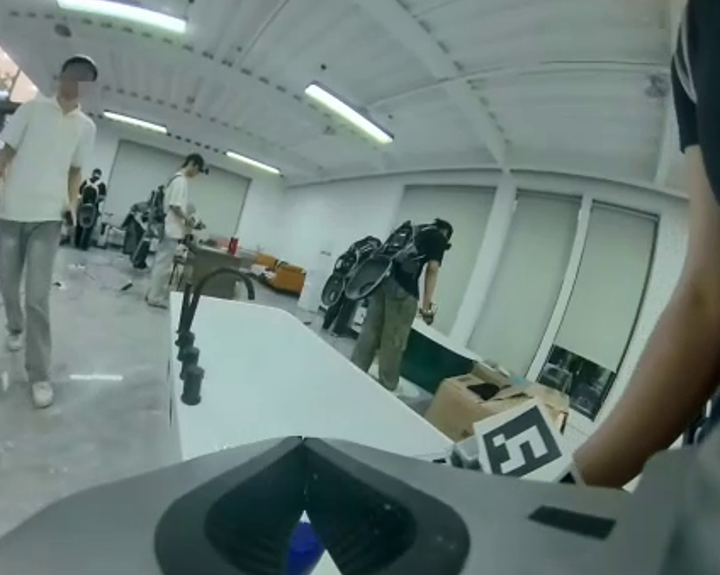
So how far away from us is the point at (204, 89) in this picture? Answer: 2.88 m
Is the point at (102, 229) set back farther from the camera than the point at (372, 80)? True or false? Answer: true
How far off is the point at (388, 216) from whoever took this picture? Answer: 4.51 m
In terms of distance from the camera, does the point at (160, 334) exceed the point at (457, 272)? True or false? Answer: false
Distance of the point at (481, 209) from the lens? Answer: 3.60 m
